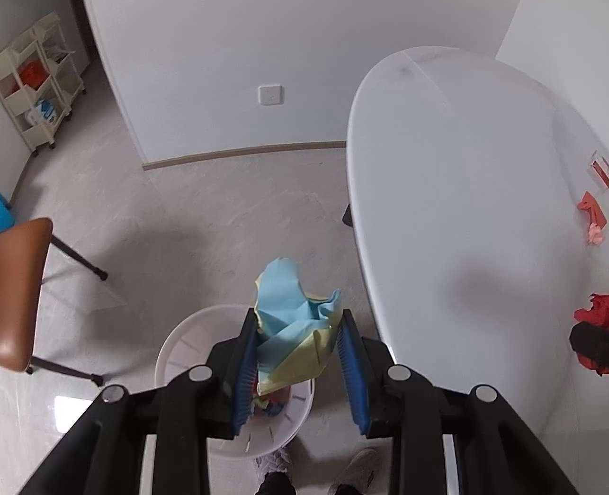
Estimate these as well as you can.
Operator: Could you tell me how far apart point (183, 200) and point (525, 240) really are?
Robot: Approximately 121.0 cm.
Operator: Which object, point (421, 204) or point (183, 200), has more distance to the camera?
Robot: Point (183, 200).
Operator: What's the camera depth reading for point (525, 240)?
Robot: Approximately 29.1 cm.
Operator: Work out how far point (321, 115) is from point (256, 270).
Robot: Approximately 73.2 cm.
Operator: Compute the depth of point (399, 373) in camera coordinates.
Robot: Approximately 7.6 cm.
